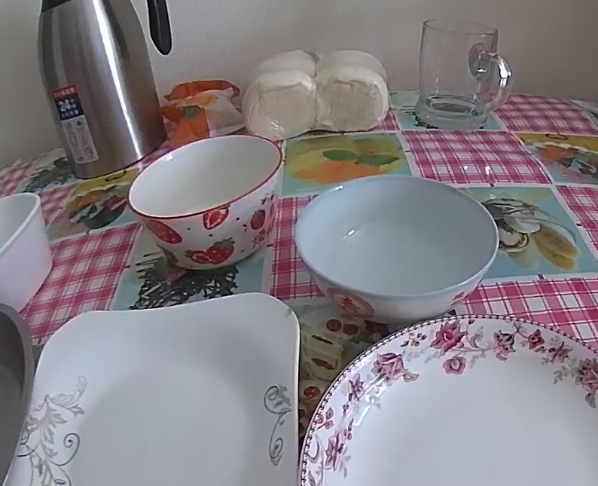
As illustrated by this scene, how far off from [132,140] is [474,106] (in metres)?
0.379

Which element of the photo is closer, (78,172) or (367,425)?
(367,425)

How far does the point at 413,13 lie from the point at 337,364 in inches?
19.97

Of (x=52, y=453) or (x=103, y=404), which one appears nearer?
(x=52, y=453)

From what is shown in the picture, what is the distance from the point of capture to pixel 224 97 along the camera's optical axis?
533 millimetres

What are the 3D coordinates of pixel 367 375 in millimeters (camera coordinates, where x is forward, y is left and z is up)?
(217, -33, -64)

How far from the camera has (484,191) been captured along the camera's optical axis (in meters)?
0.376

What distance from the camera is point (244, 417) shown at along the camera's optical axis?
227 millimetres

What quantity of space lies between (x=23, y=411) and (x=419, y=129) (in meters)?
0.449

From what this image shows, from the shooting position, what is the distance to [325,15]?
1.872 feet

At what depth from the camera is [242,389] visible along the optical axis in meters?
0.238

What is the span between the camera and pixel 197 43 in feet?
1.936

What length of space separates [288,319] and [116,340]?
11.1 centimetres

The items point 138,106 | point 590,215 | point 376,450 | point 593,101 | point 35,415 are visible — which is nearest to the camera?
point 376,450

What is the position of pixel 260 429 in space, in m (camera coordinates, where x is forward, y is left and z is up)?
(0.216, 0.021, -0.090)

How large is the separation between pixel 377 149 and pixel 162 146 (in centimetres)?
26.0

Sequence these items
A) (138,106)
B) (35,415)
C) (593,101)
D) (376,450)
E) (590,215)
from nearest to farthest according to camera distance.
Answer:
(376,450)
(35,415)
(590,215)
(138,106)
(593,101)

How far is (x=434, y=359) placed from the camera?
229mm

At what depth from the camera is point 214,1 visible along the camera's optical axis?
0.558 metres

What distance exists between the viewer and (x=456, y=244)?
0.892 ft

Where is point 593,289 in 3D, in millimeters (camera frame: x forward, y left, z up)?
(274, -201, -23)

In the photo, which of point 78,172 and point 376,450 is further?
point 78,172

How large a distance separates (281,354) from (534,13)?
1.937 feet
